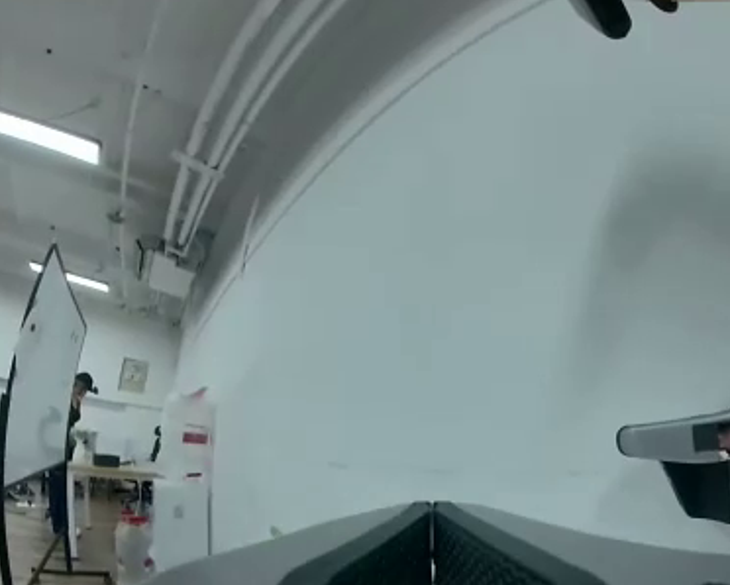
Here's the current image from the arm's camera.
Q: Guess how far the surface at column 242, row 144 is from the lens.
A. 175.6 cm B. 124.4 cm C. 349.8 cm D. 247.8 cm
A: D.
Q: distance from camera to the surface at column 369, row 454?
A. 34.3 cm B. 67.5 cm C. 24.4 cm D. 48.1 cm
A: D.
Q: In three-dimensional space, how far apart are the surface at column 248, row 173 and the surface at column 434, row 442?
A. 69.6 cm B. 143.2 cm C. 294.2 cm
A: C.
Q: What's the distance to the surface at column 438, row 301 from the camera position?
A. 450.9 cm B. 214.1 cm C. 48.3 cm D. 101.7 cm
A: C.
Q: Quick one: the surface at column 183, row 538 or the surface at column 434, row 442, which is farther out from the camera?
A. the surface at column 434, row 442 B. the surface at column 183, row 538
A: B.
Q: What's the straight distance from the surface at column 438, row 301 over to the surface at column 369, row 454?
A. 30.0 cm B. 16.4 cm
A: A.
Q: Can you tell how far the surface at column 289, row 287 is from the camera?
A. 52.2 cm B. 107.7 cm C. 25.3 cm
A: B.
